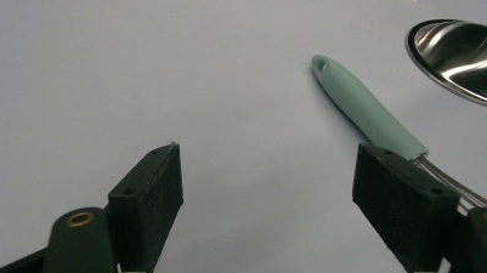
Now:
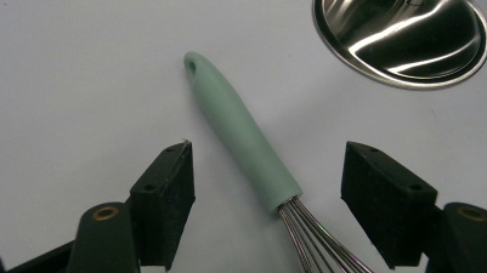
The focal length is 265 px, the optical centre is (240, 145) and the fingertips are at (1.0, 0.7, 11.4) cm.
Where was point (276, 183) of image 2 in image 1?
[405, 144]
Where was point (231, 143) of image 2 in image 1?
[360, 119]
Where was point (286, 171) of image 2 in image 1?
[410, 138]
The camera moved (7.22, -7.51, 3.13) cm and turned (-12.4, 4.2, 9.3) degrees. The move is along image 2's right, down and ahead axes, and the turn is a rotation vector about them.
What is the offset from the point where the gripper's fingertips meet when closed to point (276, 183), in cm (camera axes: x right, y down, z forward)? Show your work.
Same point in image 1: (405, 144)
Lens distortion: small
Without the rotation = (405, 144) rotated by (12.4, -4.2, -9.3) degrees = (377, 62)
Parallax in y = 62 - 183 = -121 px
Pixels from centre = 62 - 145 = -83 px
Depth = (focal length * move down - pixels from centre * move ahead) / parallax = (265 * (-7.51) - (-83) * 3.13) / (-121) = (-1990.15 - (-259.79)) / (-121) = -1730.36 / (-121) = 14.3 cm
Right of the camera = (x - centre x) * depth / focal length = (276 - 240) * 14.3 / 265 = 1.9 cm
Down from the camera = (y - centre y) * depth / focal length = (183 - 145) * 14.3 / 265 = 2.1 cm
Offset = (right, down, depth) - fingertips = (1.9, 2.1, 14.3) - (1.0, 0.7, 11.4) = (0.9, 1.4, 2.9) cm
Is that point where the fingertips would close? no
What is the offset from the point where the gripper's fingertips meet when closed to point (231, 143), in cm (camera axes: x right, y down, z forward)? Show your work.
Same point in image 1: (360, 119)
Lens distortion: small
Without the rotation = (360, 119) rotated by (12.4, -4.2, -9.3) degrees = (332, 42)
Parallax in x = 332 - 231 = 101 px
Pixels from centre = 332 - 240 = 92 px
Depth = (focal length * move right - pixels from centre * move ahead) / parallax = (265 * 7.22 - 92 * 3.13) / 101 = (1913.3 - 287.96) / 101 = 1625.34 / 101 = 16.1 cm
Right of the camera = (x - centre x) * depth / focal length = (231 - 240) * 16.1 / 265 = -0.5 cm
Down from the camera = (y - centre y) * depth / focal length = (143 - 145) * 16.1 / 265 = -0.1 cm
Offset = (right, down, depth) - fingertips = (-0.5, -0.1, 16.1) - (1.0, 0.7, 11.4) = (-1.5, -0.8, 4.7) cm
Is that point where the fingertips would close? no
